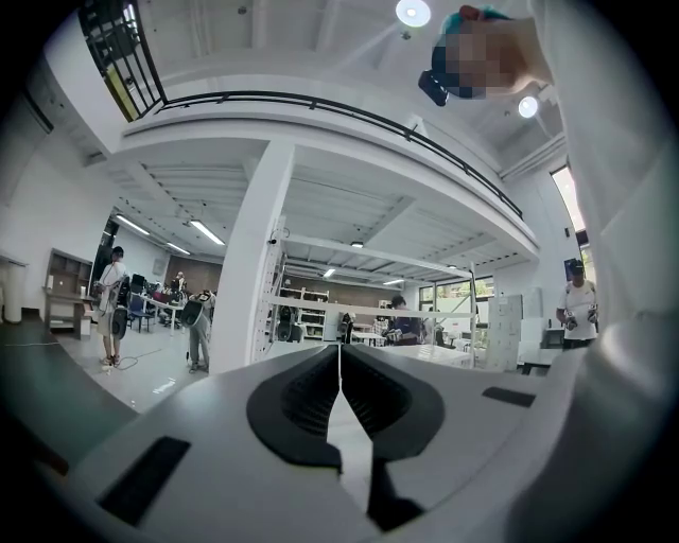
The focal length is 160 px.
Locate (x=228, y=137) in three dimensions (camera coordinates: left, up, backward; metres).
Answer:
(0.931, 1.127, -0.969)

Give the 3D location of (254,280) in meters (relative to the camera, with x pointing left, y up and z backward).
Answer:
(0.472, -0.062, -0.838)

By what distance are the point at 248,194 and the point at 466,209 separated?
7.362 ft

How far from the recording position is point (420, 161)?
4.541 ft

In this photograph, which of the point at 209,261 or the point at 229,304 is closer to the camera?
the point at 229,304

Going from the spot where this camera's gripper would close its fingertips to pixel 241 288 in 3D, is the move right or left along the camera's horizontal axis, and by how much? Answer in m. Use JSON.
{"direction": "left", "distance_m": 0.547}

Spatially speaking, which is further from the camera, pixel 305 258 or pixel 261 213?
pixel 305 258

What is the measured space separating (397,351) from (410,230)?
218.7cm

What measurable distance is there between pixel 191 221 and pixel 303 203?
6.908 feet

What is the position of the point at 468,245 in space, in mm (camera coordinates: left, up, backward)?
(-2732, 505, -2811)

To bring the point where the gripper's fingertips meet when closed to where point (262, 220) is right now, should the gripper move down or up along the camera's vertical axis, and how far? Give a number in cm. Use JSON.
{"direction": "up", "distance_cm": 35.9}

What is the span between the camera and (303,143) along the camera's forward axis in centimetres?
111.0

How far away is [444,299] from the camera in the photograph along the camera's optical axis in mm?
5158

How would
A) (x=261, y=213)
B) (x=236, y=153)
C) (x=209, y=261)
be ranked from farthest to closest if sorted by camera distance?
(x=209, y=261), (x=236, y=153), (x=261, y=213)

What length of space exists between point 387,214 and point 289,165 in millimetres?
1717

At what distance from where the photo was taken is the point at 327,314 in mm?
5627

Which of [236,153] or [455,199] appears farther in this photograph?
[455,199]

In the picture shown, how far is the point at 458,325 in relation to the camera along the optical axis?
422.0cm

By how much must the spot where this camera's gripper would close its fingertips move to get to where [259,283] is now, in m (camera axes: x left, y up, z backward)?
(0.484, -0.033, -0.800)

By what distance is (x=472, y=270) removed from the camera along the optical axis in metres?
1.463

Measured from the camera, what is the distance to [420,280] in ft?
6.462

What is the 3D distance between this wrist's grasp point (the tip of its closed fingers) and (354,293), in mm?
5407

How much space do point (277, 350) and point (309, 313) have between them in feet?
14.951

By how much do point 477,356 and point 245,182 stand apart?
647.5 centimetres

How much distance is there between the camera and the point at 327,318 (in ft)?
18.410

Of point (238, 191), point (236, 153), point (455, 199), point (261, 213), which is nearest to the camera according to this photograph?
point (261, 213)

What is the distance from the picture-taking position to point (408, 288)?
19.427ft
